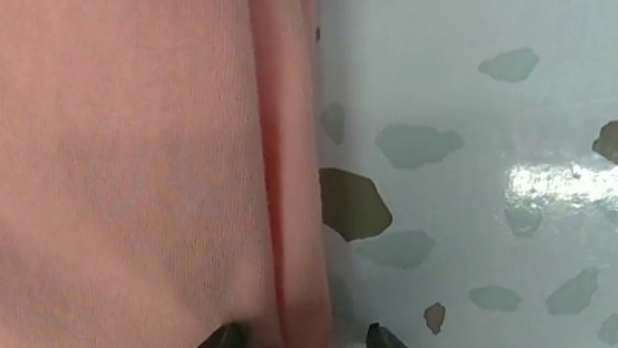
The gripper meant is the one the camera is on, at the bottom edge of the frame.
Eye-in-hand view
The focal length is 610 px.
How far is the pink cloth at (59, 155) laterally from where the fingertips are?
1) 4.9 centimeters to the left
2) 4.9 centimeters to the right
1) 4.9 centimeters to the left
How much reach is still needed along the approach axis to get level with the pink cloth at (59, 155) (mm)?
14 millimeters.
